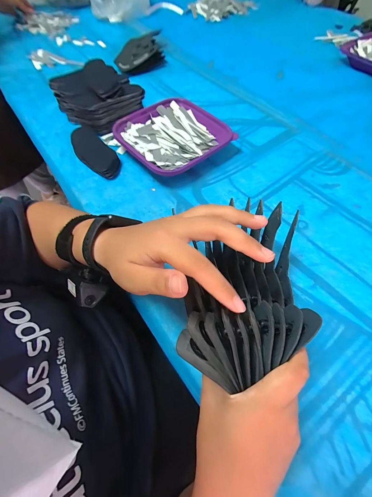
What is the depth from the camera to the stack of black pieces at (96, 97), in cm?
48.2
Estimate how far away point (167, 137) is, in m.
0.43
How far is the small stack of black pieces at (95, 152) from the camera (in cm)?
43.6
